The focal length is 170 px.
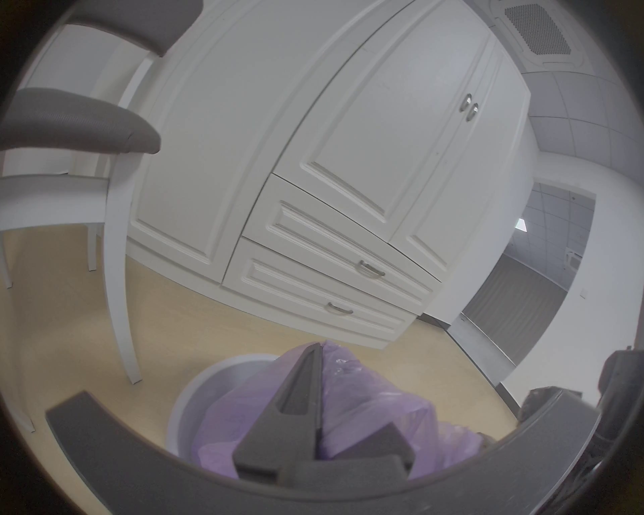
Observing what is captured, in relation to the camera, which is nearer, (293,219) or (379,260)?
(293,219)

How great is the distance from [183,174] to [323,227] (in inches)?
15.88

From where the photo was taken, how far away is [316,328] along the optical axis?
645mm

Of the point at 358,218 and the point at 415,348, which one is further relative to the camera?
the point at 415,348

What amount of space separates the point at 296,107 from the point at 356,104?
156 mm

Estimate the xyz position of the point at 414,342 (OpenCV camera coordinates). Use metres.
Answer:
(0.669, 0.608, 1.094)

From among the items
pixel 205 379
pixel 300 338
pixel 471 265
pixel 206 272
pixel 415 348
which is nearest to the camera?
pixel 205 379

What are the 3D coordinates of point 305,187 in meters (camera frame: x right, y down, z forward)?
(-0.041, -0.181, 0.424)

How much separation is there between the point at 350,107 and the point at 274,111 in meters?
0.19

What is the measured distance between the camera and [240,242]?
451mm

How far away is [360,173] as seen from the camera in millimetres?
432

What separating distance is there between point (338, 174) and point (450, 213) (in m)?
0.44

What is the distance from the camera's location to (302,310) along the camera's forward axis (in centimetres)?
58.9

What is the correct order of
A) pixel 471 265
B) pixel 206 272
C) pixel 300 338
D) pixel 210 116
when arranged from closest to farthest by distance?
pixel 210 116
pixel 206 272
pixel 300 338
pixel 471 265

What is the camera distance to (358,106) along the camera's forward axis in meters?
0.35

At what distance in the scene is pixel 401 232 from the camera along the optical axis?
1.738 feet

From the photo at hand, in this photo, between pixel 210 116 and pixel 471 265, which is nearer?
pixel 210 116

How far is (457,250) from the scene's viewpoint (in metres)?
0.61

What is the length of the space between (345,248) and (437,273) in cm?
44.0

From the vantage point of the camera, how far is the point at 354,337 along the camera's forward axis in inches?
27.92

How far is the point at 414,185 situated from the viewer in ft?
1.54

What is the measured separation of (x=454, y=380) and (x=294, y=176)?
1.52m

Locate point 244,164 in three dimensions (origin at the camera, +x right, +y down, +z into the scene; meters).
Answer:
(-0.189, -0.230, 0.371)
